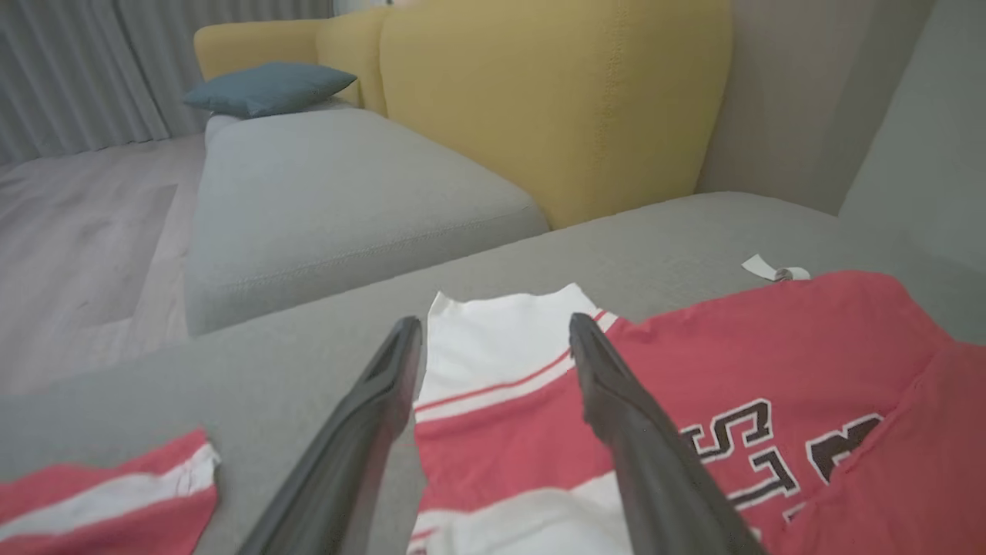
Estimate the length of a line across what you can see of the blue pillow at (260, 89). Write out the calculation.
Real size ≈ 64.6 cm
Endpoints: (183, 100), (356, 77)
Apparent size = √((356 − 183)² + (100 − 77)²) = 175 px
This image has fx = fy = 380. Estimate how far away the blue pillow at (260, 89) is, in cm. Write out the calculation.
Distance = focal length × real size / apparent size = 380 × 64.6 / 175 = 140.3 cm
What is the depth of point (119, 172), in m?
2.01
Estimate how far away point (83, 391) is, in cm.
27.1
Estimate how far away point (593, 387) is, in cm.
8.2
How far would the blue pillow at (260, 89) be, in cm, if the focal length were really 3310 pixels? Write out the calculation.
Distance = focal length × real size / apparent size = 3310 × 64.6 / 175 = 1221.9 cm
